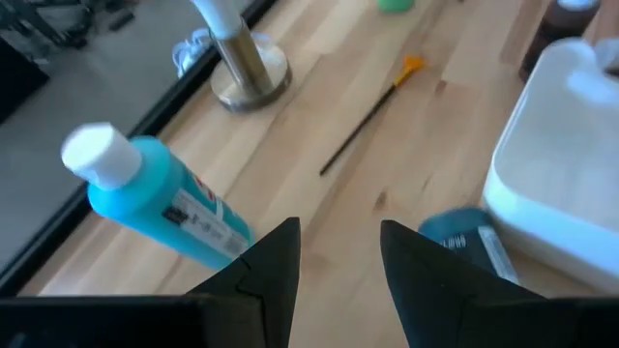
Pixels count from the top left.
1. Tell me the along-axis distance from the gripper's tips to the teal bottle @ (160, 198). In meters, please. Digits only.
0.056
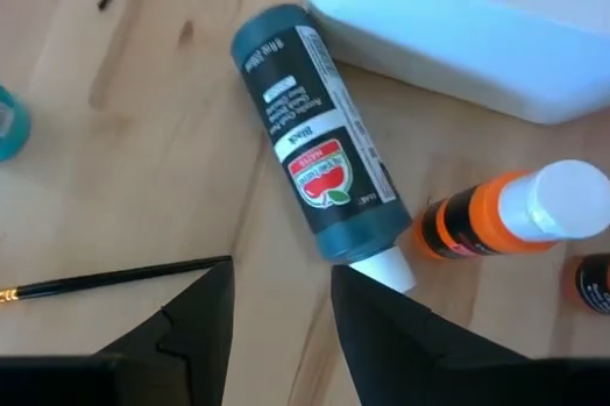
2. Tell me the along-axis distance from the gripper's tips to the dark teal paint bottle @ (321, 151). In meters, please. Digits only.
0.086
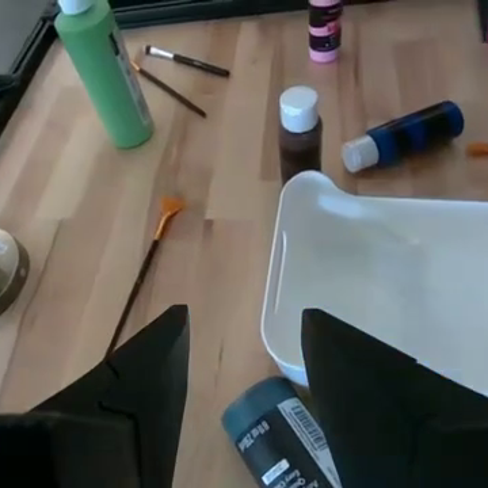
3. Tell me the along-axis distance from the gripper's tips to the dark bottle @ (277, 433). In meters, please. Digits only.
0.096
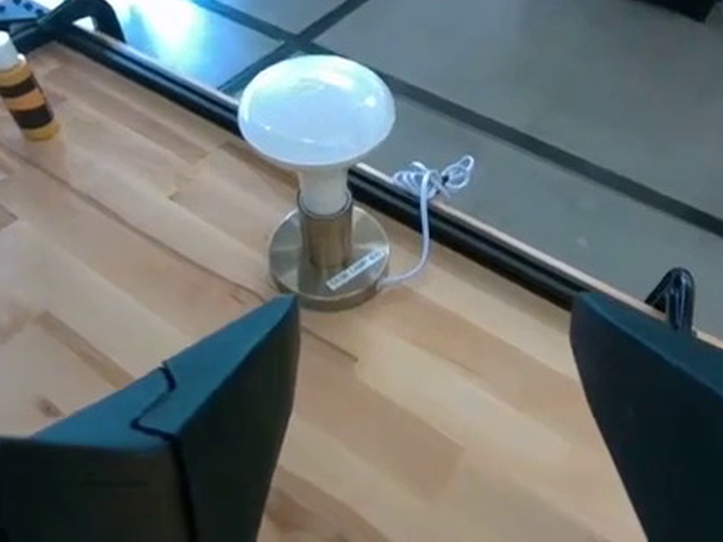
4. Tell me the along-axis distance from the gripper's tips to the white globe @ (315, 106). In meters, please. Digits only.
0.239
